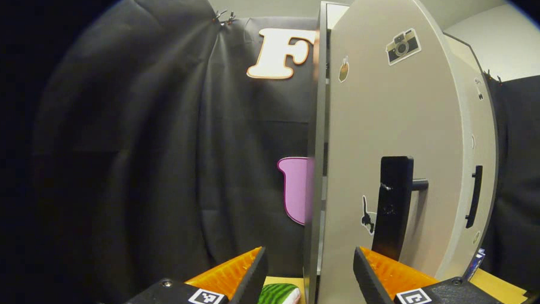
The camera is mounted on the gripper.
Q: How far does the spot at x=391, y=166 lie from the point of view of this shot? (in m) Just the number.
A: 0.115
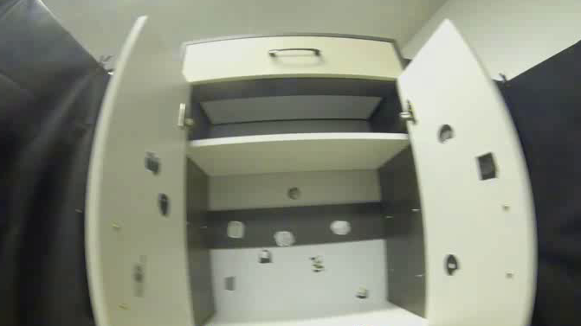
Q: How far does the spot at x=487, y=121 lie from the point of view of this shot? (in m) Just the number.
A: 0.296
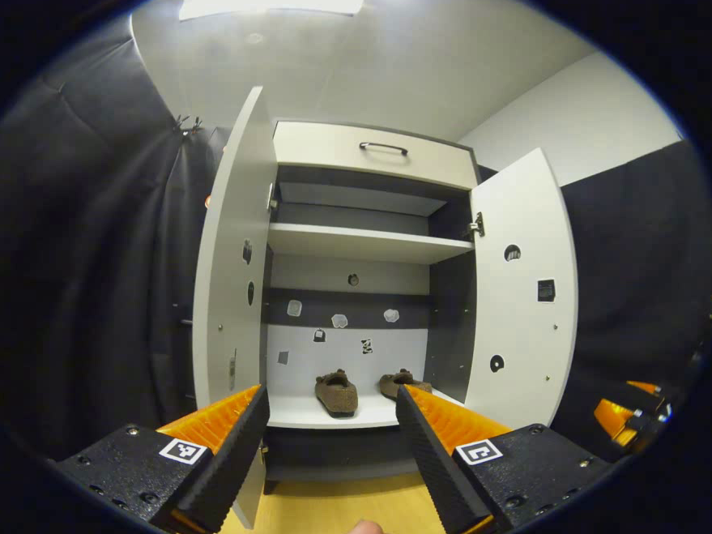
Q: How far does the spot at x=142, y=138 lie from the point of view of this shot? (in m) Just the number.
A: 0.479
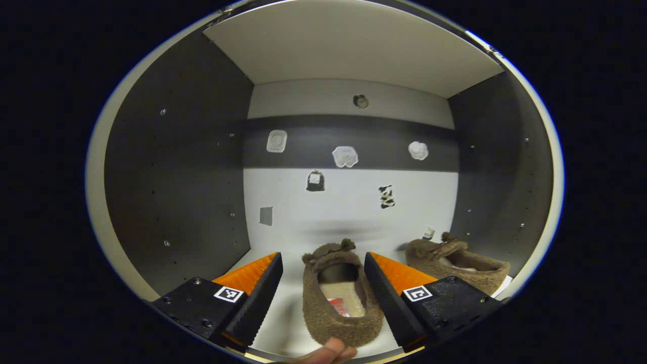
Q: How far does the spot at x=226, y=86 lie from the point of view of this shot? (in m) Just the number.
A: 0.182
